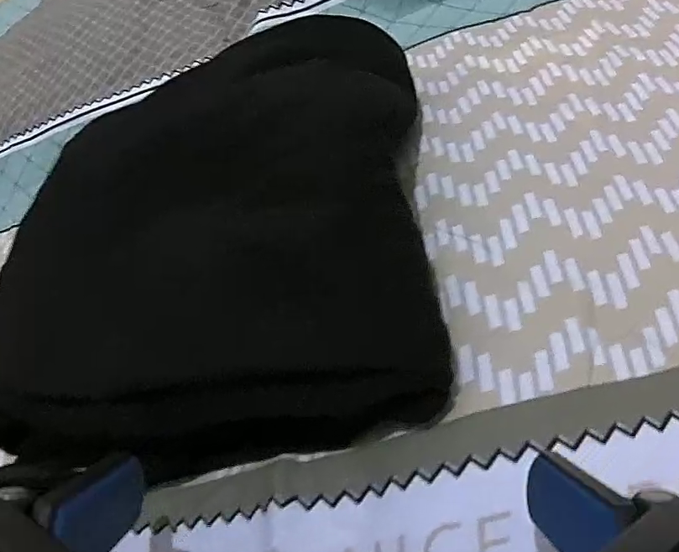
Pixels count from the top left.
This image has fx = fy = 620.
> Find which of point (x=107, y=24) and point (x=441, y=322) lies farther from the camera. Reply in plain English.
Point (x=107, y=24) is further away.
> What depth does the camera see point (x=299, y=512) at (mm)? Reply in plain English.
206 mm, roughly.
> what depth is point (x=406, y=380) at
(Unit: mm) Reply in plain English.
Roughly 195 mm.
> How far into the scene is point (x=171, y=509), counting from the camera (mm)? Reply in plain English.
234 mm.
> what depth is point (x=247, y=190) at
(Unit: mm) Reply in plain English.
The depth is 244 mm.
> I'd like the distance from the camera to point (x=173, y=528). (Unit: mm) Reply in plain English.
Approximately 228 mm.
> Can you measure point (x=299, y=512) to point (x=171, y=509) (mm)? Reply in plain English.
About 62 mm, straight-line.
